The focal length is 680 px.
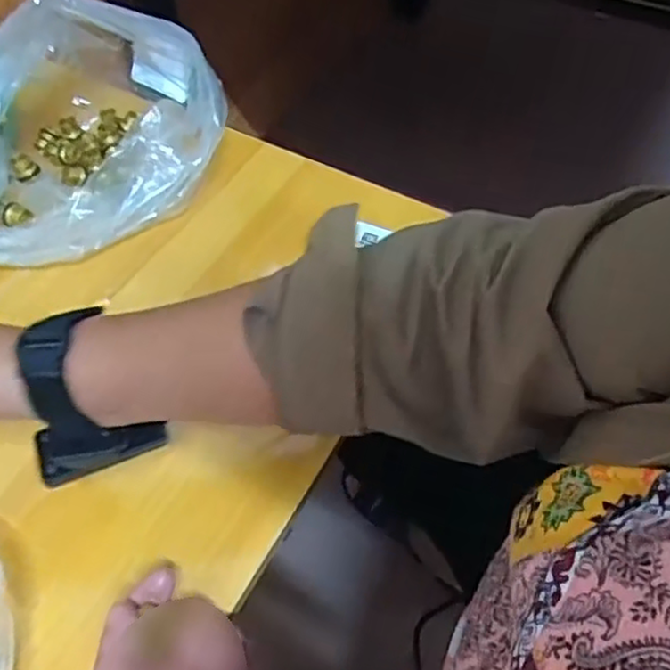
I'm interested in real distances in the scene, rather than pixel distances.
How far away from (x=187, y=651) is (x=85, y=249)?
1.029 feet

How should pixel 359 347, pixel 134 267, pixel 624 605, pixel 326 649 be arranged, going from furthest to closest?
pixel 326 649, pixel 134 267, pixel 359 347, pixel 624 605

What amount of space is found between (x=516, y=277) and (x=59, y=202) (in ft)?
1.422

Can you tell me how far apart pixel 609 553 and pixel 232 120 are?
123.1 centimetres

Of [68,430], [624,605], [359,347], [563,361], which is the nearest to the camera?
[624,605]

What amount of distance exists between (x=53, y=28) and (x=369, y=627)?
0.771 meters

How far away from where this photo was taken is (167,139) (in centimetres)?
55.0

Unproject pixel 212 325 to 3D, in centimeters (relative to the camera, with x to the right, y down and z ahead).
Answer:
(-6.0, -0.5, 33.4)

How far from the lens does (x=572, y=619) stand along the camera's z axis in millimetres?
230

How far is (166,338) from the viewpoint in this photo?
13.16 inches

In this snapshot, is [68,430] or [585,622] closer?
[585,622]

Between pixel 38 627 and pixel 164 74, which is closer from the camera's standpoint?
pixel 38 627

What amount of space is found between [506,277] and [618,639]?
133 mm

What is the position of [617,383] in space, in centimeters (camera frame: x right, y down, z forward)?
(11.0, 1.8, 26.5)

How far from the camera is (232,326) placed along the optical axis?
0.335 meters

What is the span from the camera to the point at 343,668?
0.867 m

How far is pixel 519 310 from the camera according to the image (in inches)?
10.75

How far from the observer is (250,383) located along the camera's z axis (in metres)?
0.339

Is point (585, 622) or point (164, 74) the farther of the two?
point (164, 74)

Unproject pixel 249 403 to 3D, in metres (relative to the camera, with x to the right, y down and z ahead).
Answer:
(-0.043, 0.033, 0.341)

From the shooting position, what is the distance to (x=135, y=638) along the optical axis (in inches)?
14.22

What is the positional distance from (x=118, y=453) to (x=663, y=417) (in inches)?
10.96

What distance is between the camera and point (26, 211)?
0.570 meters
